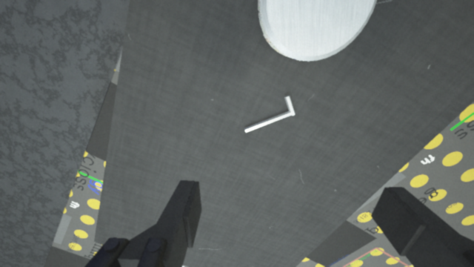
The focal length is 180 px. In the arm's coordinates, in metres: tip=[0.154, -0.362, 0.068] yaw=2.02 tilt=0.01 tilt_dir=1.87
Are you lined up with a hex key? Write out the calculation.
Hex key: at (275, 118)
Where the gripper would land: (263, 117)
Gap right in the image ≈ 0.013 m
Gap up in the image ≈ 0.002 m
Image right, in the arm's axes = (cos(yaw), sin(yaw)) = (cos(2.02), sin(2.02)) = (-0.434, 0.901)
Image up, in the arm's axes = (-sin(yaw), cos(yaw)) = (-0.901, -0.434)
Move = gap right × image right + gap up × image up = 0.013 × (-0.434, 0.901) + 0.002 × (-0.901, -0.434) = (-0.007, 0.011) m
Goal = tip + move = (0.154, -0.362) + (-0.007, 0.011) = (0.147, -0.351) m
Length of the move = √((-0.007)² + 0.011²) = 0.013 m
Lined up (within 0.02 m)? 0.013 < 0.02, so yes
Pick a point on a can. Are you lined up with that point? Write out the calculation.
Can: at (312, 25)
Where the gripper would land: (263, 117)
Gap right in the image ≈ 0.025 m
Gap up in the image ≈ 0.089 m
Image right, in the arm's axes = (cos(yaw), sin(yaw)) = (cos(2.02), sin(2.02)) = (-0.434, 0.901)
Image up, in the arm's axes = (-sin(yaw), cos(yaw)) = (-0.901, -0.434)
Move = gap right × image right + gap up × image up = 0.025 × (-0.434, 0.901) + 0.089 × (-0.901, -0.434) = (-0.091, -0.016) m
Goal = tip + move = (0.154, -0.362) + (-0.091, -0.016) = (0.063, -0.378) m
Length of the move = √((-0.091)² + (-0.016)²) = 0.092 m
Lined up (within 0.02 m)? 0.092 ≥ 0.02, so no
